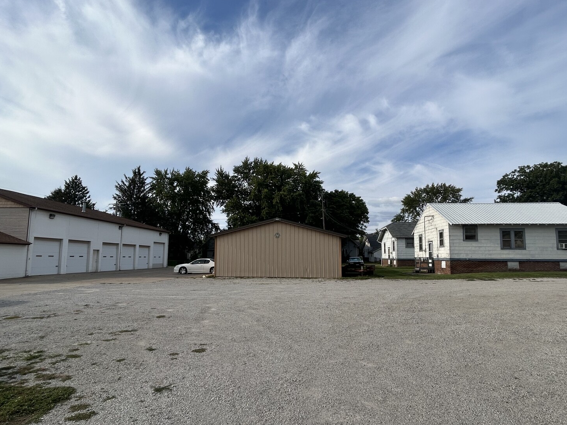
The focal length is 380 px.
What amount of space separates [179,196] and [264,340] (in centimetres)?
4669

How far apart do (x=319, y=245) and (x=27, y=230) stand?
61.8 feet

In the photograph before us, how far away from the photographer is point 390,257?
43622 millimetres

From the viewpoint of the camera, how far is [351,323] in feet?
26.8

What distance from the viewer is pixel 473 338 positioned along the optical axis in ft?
21.8

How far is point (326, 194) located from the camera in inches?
2041

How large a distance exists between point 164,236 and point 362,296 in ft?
113

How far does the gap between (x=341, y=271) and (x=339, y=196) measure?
28777mm

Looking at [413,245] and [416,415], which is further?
[413,245]

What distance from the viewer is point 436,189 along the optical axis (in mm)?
56593

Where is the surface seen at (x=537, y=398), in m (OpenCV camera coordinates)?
(2.70, 1.98, 3.97)

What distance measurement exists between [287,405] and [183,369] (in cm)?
183

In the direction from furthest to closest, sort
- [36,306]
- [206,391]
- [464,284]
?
[464,284]
[36,306]
[206,391]

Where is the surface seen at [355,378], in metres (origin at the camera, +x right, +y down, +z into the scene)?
(0.90, 2.07, 4.69)

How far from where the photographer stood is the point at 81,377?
477 centimetres

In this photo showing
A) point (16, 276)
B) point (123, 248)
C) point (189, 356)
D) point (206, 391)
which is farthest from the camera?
point (123, 248)

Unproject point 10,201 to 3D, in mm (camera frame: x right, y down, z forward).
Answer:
(-17933, -667, 25654)

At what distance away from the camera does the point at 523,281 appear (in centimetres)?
1832

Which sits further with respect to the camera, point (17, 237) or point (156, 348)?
point (17, 237)

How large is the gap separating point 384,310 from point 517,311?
3229 millimetres

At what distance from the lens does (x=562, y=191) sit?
64.2 meters

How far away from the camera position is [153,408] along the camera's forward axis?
382cm

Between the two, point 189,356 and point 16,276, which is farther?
point 16,276
